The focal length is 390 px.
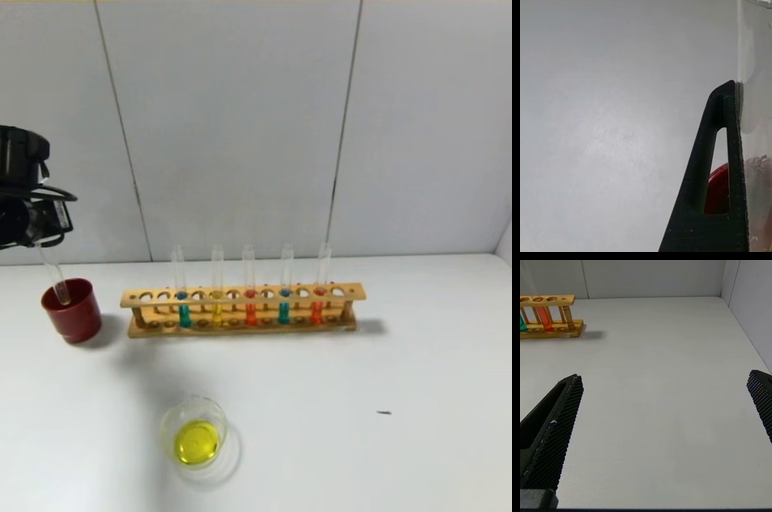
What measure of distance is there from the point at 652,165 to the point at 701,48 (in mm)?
116

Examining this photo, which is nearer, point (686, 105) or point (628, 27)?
point (686, 105)

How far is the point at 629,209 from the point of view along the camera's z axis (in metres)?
0.329

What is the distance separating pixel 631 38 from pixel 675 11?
0.049 meters

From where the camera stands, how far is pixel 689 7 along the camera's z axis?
0.370m

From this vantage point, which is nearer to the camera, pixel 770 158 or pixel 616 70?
pixel 770 158

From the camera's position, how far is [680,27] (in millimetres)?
366

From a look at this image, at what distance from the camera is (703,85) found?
346mm

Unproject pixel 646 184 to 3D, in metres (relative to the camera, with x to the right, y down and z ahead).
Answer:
(0.002, 0.048, 0.332)

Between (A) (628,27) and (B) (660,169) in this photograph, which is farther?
(A) (628,27)

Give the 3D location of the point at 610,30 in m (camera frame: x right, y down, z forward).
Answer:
(-0.032, -0.091, 0.379)

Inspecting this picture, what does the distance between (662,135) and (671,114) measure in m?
0.020

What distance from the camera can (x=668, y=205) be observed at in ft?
1.061

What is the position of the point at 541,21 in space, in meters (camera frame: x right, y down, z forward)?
(-0.097, -0.100, 0.396)

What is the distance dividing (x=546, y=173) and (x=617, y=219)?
0.073 meters

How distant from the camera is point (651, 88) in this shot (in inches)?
13.96

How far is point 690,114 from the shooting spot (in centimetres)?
34.0

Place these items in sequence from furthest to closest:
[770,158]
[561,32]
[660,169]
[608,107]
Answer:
[561,32], [608,107], [660,169], [770,158]

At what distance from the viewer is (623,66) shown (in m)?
0.366

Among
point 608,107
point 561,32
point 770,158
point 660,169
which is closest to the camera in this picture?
point 770,158

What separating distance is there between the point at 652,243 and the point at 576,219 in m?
0.066

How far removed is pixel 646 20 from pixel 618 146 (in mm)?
125

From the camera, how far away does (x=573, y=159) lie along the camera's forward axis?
1.152ft
